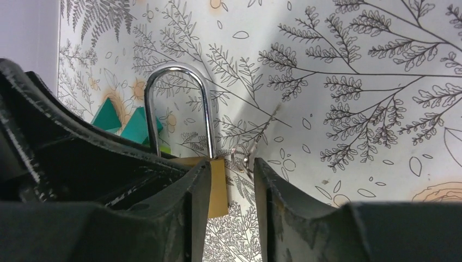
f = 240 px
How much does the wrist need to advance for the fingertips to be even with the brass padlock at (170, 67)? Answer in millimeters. 79 millimeters
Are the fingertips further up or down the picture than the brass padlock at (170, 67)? down
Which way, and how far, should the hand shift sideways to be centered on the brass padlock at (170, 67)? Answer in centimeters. left by 4.9 centimeters
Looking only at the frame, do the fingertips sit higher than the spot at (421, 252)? yes
